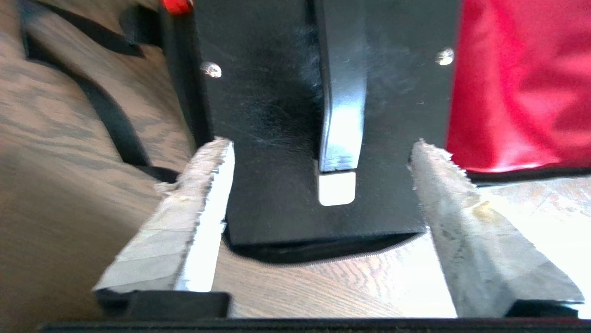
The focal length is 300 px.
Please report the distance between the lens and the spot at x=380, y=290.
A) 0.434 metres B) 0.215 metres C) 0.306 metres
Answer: A
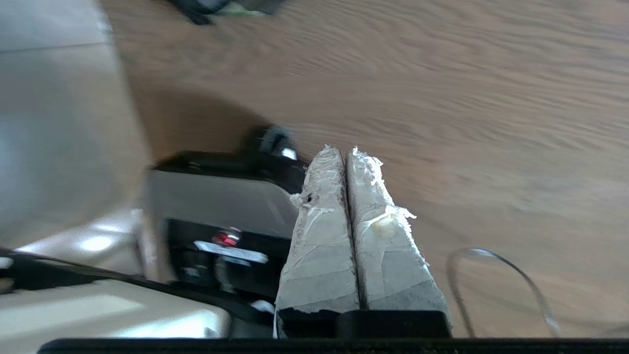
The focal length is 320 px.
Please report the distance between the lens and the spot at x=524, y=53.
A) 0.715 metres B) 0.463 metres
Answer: B
